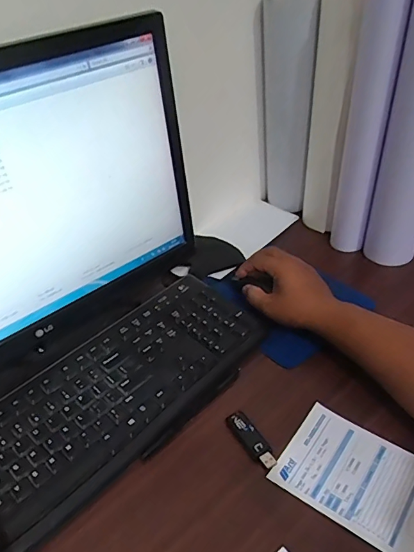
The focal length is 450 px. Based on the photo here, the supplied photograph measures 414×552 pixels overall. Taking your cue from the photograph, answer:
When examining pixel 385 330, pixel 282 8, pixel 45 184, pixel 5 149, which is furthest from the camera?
pixel 282 8

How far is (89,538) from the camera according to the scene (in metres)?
0.379

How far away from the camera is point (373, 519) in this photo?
0.388 m

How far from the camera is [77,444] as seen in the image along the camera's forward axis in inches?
17.35

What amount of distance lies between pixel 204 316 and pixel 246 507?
23.9 cm

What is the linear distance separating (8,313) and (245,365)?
0.270 metres

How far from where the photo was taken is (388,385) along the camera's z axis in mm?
475

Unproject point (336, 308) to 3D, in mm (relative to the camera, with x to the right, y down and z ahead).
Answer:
(153, 40, 536)

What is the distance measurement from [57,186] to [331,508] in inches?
15.78

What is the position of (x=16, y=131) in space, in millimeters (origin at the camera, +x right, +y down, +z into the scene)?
(-167, -126, 400)

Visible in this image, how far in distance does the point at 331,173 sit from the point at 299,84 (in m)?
0.141

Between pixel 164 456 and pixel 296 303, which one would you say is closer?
pixel 164 456

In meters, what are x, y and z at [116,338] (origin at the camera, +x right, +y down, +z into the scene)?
(-0.111, 0.077, 0.545)

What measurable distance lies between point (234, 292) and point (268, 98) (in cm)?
33.6

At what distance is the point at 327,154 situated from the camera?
0.706m

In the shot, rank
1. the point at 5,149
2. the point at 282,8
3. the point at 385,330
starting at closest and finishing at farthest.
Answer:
the point at 5,149 < the point at 385,330 < the point at 282,8

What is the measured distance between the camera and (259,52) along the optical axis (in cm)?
70.5

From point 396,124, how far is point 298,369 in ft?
1.670

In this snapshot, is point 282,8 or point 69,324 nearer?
point 69,324

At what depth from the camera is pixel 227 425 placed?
469 millimetres

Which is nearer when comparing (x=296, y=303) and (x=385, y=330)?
(x=385, y=330)

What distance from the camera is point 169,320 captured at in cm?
57.0

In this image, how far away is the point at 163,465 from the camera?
43.6 cm
